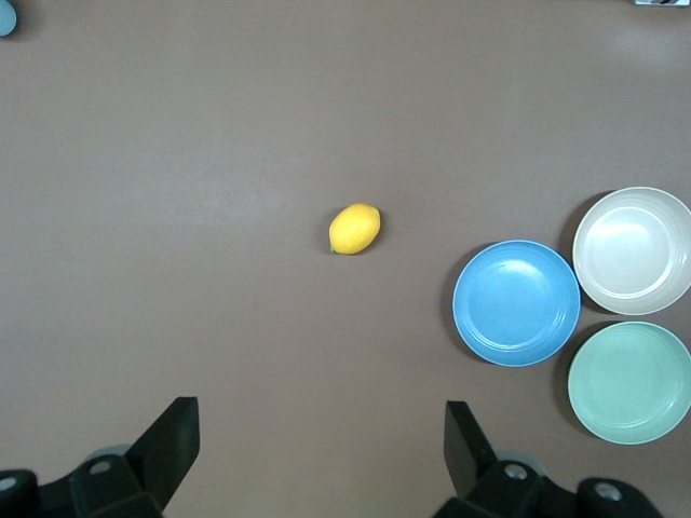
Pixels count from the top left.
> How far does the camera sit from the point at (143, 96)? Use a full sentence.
The camera's distance to the point at (143, 96) comes out to 0.657 m.
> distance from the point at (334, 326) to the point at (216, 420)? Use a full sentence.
The distance of the point at (334, 326) from the point at (216, 420) is about 0.251 m.
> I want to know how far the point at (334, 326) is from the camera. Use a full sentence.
In this image, the depth of the point at (334, 326) is roughly 0.677 m.
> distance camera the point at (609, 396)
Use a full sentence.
Seen from the camera, the point at (609, 396) lies at a depth of 0.665 m.
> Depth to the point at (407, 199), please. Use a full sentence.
The scene depth at the point at (407, 199) is 0.663 m.
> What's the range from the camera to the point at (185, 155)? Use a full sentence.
The distance between the lens and the point at (185, 155) is 0.662 m.
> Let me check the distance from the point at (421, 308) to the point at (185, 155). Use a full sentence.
The estimated distance from the point at (185, 155) to the point at (421, 308) is 0.448 m.
